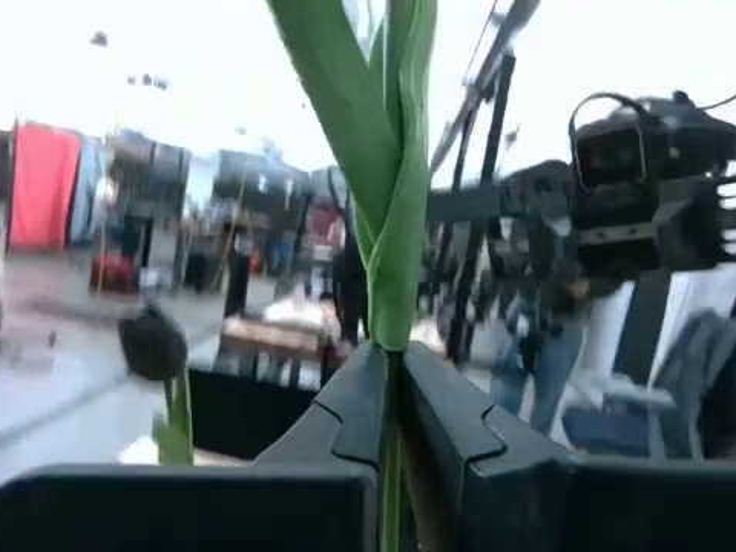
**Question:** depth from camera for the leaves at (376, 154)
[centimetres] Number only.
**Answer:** 9.7

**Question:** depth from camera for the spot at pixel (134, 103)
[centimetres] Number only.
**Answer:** 477.8

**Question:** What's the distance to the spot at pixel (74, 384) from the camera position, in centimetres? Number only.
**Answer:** 290.0

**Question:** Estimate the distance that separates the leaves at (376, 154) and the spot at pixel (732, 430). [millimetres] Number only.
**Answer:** 2482

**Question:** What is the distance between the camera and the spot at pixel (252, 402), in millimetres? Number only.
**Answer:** 1483

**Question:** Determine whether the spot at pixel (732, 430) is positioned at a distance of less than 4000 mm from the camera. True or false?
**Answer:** true

